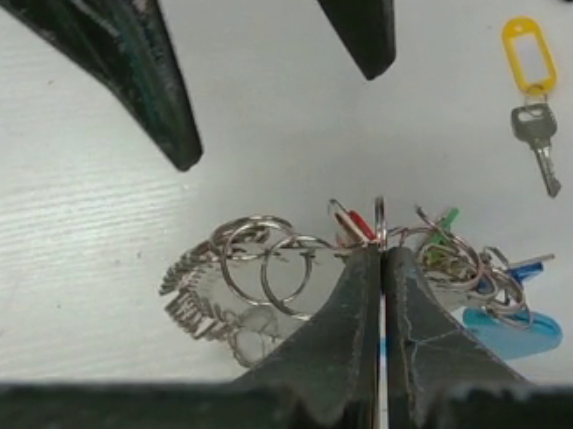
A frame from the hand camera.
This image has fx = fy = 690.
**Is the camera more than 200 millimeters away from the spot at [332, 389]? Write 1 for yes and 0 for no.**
0

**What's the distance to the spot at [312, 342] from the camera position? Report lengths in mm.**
93 millimeters

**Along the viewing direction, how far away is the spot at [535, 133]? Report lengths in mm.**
352 millimeters

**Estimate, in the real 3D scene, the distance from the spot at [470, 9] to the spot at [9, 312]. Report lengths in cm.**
28.0 centimeters

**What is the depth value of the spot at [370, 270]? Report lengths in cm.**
12.6 centimeters

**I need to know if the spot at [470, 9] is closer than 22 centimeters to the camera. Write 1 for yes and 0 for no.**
0

